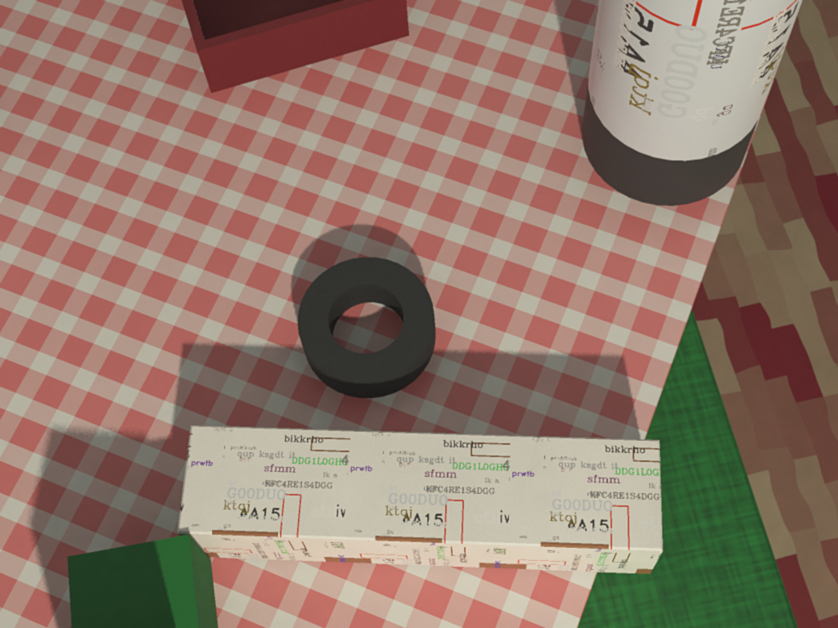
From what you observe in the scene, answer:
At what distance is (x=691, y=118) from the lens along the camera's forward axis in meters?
0.509

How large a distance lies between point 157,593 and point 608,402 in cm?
20.0

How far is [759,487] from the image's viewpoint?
1407 millimetres

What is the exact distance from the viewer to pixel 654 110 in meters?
0.511

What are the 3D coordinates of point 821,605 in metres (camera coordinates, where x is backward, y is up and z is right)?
(-1.352, -0.310, 0.427)

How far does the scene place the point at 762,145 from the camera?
158.3 centimetres

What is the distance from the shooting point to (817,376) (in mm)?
1457

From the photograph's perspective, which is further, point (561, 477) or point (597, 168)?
point (597, 168)

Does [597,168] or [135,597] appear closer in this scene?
[135,597]

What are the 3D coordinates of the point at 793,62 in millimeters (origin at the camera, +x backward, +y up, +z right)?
(-1630, 322, 479)

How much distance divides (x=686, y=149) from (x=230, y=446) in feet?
0.732

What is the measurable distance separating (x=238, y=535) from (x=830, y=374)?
1.114 m

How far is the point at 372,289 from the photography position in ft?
1.801

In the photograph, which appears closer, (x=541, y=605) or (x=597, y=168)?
(x=541, y=605)

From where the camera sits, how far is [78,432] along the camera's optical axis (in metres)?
0.543

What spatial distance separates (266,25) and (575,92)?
0.148 meters

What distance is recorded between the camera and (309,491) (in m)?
0.487
